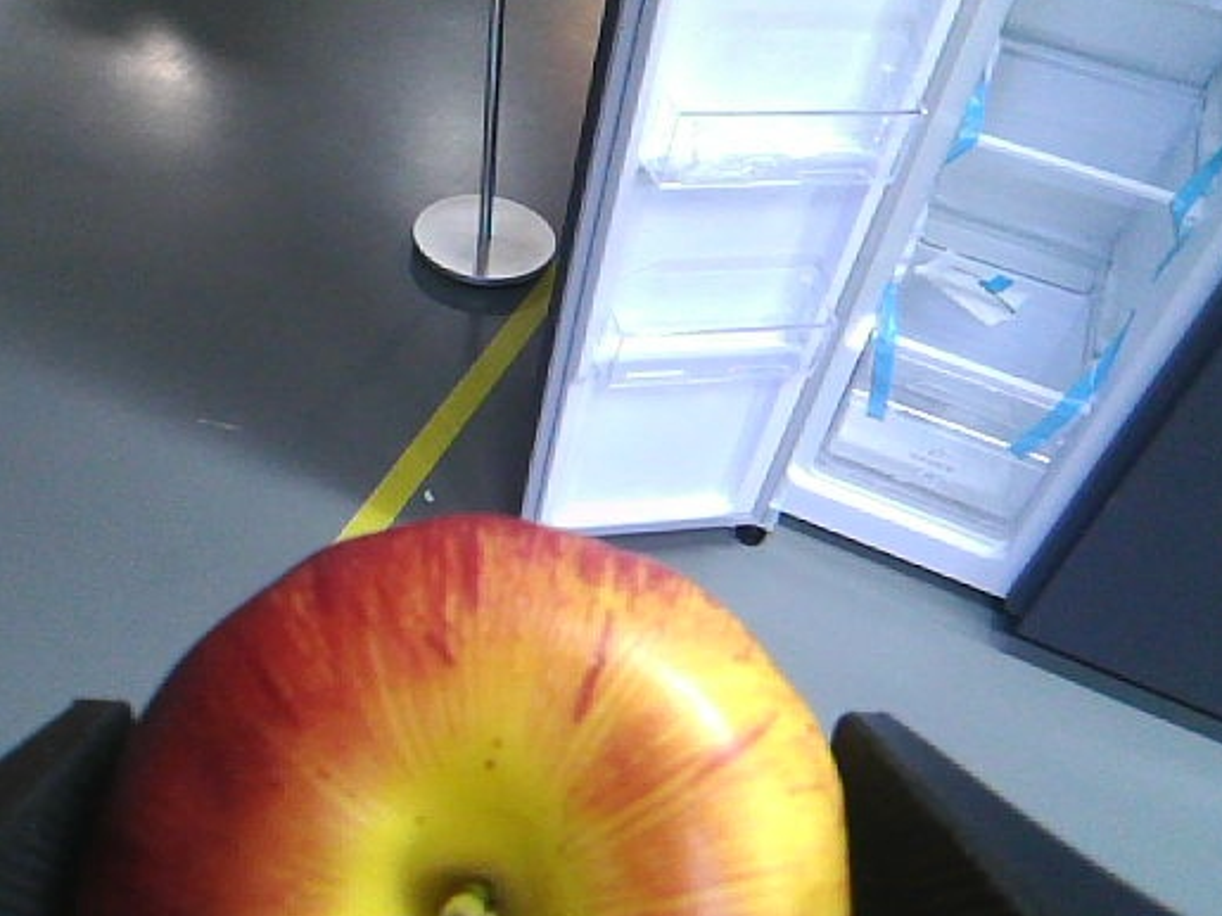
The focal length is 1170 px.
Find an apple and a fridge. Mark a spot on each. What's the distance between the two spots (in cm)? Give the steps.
Apple: pixel (473, 827), depth ≈ 9.7 cm
Fridge: pixel (905, 221), depth ≈ 141.0 cm
Offset across the image ≈ 62.0 cm
Depth offset = 141.0 - 9.7 = 131.3 cm
Straight-line distance = √(offset across the image² + depth offset²) = √(62.0² + 131.3²) = 145.2 cm
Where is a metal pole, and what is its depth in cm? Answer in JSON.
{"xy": [487, 157], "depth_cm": 207.2}
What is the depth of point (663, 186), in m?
1.184
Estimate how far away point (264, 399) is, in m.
1.889
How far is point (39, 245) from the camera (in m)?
2.120
